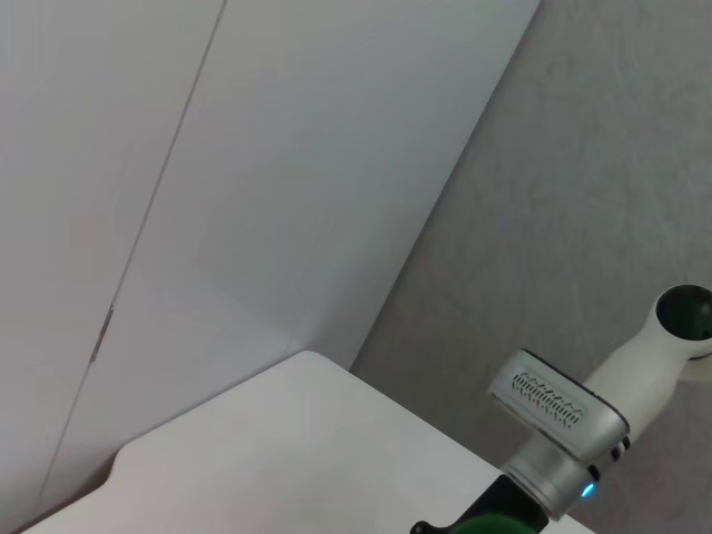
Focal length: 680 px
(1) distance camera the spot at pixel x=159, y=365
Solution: 56.7 centimeters
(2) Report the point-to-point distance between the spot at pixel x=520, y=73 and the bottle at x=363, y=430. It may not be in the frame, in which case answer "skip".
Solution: skip
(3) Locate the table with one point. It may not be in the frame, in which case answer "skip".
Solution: x=300, y=446
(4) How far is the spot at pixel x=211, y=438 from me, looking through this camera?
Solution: 64.5 centimeters
